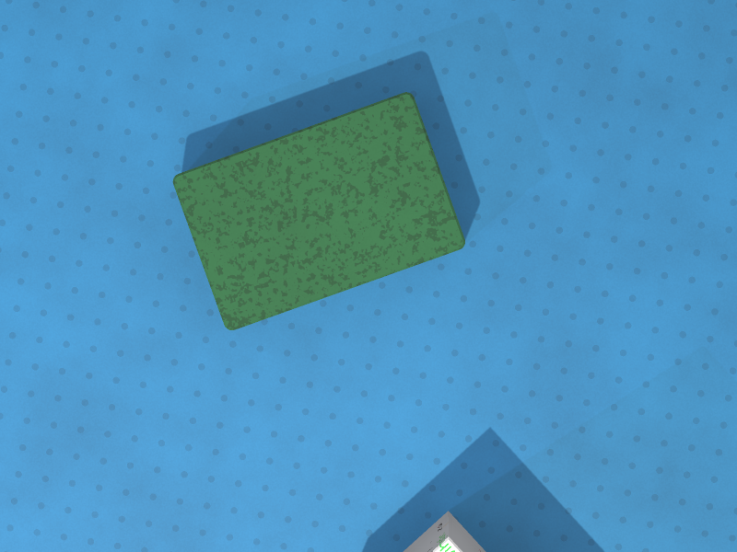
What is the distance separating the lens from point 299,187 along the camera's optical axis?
953 mm

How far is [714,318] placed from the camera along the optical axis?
97.7 centimetres

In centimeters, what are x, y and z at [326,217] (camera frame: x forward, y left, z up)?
(95.3, 1.8, 2.5)

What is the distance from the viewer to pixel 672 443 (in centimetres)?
98.0

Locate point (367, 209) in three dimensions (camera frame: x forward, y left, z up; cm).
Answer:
(95.2, 0.1, 2.9)

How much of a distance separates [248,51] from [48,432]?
193 mm

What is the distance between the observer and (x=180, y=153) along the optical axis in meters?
0.98

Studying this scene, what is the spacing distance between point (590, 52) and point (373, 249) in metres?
0.13

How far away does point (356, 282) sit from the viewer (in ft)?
3.13

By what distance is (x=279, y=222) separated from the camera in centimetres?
95.4

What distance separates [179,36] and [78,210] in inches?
3.53

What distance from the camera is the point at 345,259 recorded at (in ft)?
3.13

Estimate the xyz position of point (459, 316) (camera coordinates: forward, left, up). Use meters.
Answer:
(0.981, -0.040, -0.018)

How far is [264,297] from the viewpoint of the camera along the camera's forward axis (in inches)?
37.62

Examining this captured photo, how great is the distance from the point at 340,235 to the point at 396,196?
3.0cm

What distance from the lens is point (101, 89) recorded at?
982 mm

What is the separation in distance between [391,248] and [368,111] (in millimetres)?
60

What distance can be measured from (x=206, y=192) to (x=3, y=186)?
0.10 metres
